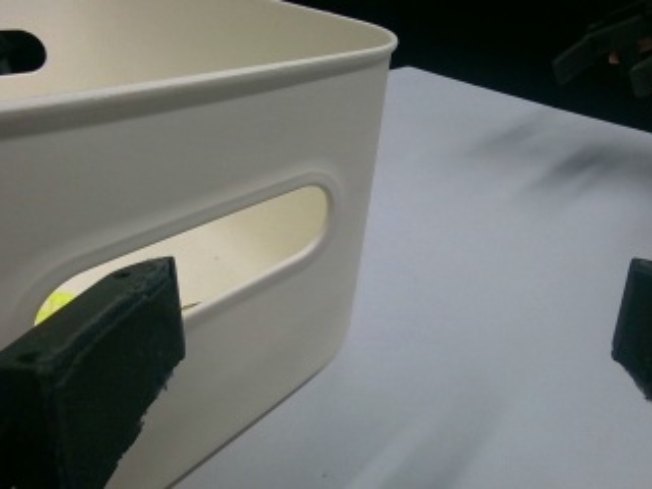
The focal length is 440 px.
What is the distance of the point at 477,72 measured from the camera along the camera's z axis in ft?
2.23

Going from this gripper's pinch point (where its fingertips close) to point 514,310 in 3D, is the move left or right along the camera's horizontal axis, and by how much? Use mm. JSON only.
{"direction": "right", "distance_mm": 95}

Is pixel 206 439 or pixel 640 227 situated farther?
pixel 640 227

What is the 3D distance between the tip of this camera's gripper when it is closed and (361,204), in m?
0.07

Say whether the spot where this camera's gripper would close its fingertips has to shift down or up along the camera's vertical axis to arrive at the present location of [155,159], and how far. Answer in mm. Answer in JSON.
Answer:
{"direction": "up", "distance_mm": 27}

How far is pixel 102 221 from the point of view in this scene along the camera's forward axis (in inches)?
4.05

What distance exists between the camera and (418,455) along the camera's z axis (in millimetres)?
183

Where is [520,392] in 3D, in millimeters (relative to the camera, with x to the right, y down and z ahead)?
(96, 73, 210)

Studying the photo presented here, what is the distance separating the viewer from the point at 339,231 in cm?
17.3

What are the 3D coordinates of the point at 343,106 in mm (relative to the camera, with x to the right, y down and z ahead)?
(6, -44, 143)

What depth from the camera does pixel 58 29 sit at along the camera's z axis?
289mm

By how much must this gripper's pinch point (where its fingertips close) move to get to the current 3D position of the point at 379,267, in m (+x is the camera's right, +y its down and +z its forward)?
(0.018, 0.008, 0.175)

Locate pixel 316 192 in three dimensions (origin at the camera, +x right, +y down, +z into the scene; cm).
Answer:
(-0.4, -2.5, 21.2)

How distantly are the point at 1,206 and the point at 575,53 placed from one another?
460 mm

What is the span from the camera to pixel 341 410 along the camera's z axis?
200 mm

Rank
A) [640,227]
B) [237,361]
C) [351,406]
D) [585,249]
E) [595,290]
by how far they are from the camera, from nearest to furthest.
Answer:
1. [237,361]
2. [351,406]
3. [595,290]
4. [585,249]
5. [640,227]

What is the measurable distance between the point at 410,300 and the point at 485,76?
1.785 ft

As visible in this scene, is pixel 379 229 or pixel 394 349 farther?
pixel 379 229

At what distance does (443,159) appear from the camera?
0.43 meters

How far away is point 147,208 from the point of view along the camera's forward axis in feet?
0.36

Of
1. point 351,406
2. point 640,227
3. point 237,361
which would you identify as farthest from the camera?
point 640,227

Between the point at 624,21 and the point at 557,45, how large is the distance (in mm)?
237

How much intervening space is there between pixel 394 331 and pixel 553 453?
9.4 cm

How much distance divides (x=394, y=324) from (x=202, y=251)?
13.1 cm

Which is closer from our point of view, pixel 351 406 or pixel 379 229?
pixel 351 406

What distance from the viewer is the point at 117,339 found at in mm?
69

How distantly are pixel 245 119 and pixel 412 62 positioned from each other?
0.71 m
